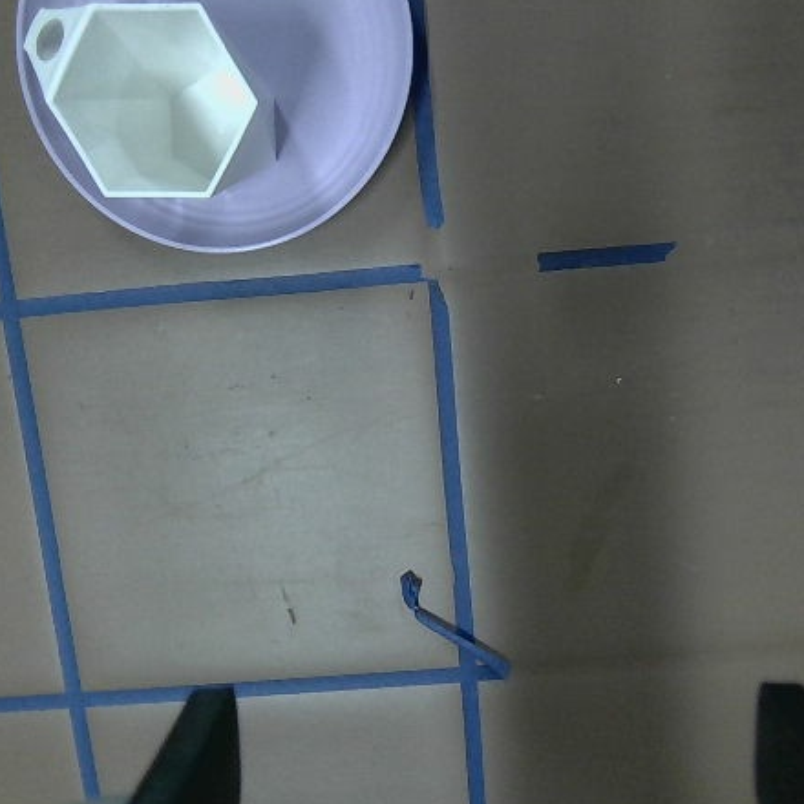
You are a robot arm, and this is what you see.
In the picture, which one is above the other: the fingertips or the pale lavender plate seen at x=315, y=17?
The pale lavender plate seen at x=315, y=17.

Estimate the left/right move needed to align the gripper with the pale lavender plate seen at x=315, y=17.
2.9 inches to the left.

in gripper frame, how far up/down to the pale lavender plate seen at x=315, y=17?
8.6 inches up.

